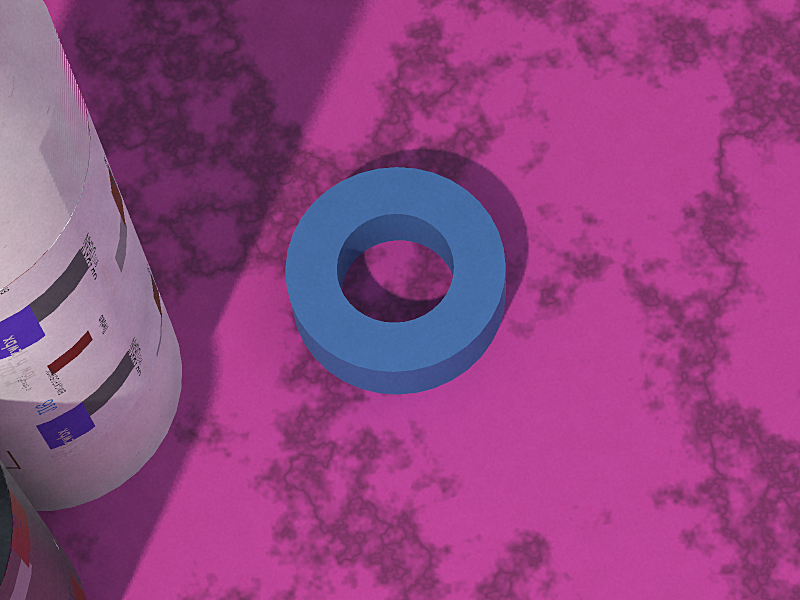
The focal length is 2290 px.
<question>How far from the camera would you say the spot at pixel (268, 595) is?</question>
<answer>614 mm.</answer>
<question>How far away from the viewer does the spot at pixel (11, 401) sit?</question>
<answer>542 mm.</answer>
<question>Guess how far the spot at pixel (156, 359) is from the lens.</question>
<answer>596 mm.</answer>
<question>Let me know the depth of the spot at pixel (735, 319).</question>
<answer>636 mm.</answer>
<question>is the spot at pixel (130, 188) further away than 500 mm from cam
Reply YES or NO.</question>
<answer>YES.</answer>
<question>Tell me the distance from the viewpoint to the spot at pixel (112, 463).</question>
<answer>610 mm.</answer>
